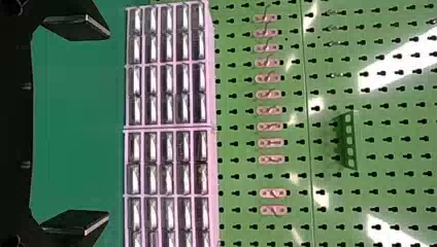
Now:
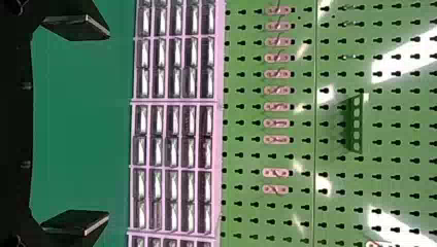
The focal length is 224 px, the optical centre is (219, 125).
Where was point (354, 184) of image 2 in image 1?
[352, 201]
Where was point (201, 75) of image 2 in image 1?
[194, 100]
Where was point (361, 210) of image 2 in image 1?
[361, 227]
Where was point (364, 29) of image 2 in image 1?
[349, 48]
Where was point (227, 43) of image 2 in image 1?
[217, 66]
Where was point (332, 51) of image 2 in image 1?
[320, 70]
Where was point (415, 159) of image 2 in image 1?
[409, 172]
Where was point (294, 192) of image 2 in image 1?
[293, 212]
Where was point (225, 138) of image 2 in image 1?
[220, 160]
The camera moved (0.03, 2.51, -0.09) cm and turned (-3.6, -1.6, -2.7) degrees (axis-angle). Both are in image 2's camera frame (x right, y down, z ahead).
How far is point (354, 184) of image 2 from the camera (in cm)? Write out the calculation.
Match in image 1: (352, 201)
Lens distortion: small
Without the rotation = (352, 201) rotated by (3.6, 1.6, 2.7) degrees = (354, 193)
Disparity in y = 193 - 184 = 9 px, too small to triangulate
Depth ≈ 63.9 cm
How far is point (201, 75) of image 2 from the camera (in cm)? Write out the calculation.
Match in image 1: (194, 100)
Lens distortion: small
Without the rotation = (194, 100) rotated by (3.6, 1.6, 2.7) degrees = (202, 85)
Disparity in y = 85 - 75 = 10 px
Pixels from centre = 85 - 125 = -40 px
Depth = (focal length × move down - pixels from centre × move ahead) / disparity = (224 × 2.51 - (-40) × (-0.09)) / 10 = (562.24 - 3.6) / 10 = 558.64 / 10 = 55.9 cm
